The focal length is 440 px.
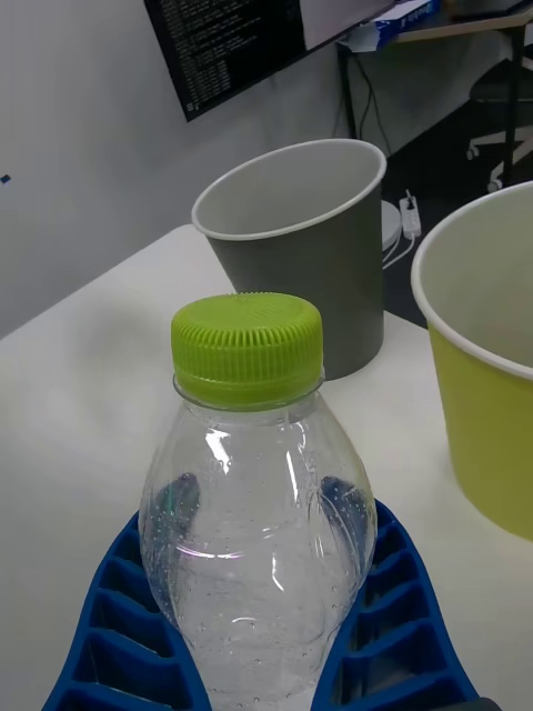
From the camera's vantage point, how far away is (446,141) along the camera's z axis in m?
2.529

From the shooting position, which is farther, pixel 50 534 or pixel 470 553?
pixel 50 534

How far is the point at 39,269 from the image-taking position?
5.443 feet

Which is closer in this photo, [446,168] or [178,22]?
[178,22]

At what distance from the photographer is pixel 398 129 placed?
2.492 metres

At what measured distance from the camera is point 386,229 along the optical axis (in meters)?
2.007

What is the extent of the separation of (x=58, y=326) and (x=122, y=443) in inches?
15.53

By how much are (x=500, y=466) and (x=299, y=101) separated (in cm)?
218.1

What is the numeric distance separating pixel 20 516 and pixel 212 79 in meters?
1.456

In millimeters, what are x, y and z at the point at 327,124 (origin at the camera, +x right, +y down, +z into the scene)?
(332, -1196, 2212)

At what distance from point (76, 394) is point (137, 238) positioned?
4.308 feet

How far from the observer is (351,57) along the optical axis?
6.831 ft

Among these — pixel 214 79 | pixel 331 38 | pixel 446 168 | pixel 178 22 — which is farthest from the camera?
pixel 446 168

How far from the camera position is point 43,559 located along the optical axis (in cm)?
48.4

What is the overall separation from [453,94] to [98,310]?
279.5cm

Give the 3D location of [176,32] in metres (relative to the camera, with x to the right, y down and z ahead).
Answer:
(-0.264, -1.002, 1.322)

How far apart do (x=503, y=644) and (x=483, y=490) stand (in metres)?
0.110

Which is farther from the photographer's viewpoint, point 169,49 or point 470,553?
point 169,49

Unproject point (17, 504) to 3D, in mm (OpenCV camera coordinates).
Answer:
(-313, 187, 553)

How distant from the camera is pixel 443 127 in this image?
2.667m

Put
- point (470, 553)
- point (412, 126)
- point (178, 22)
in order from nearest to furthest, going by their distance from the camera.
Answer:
point (470, 553), point (178, 22), point (412, 126)

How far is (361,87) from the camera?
2.204 meters

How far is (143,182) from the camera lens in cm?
176.7
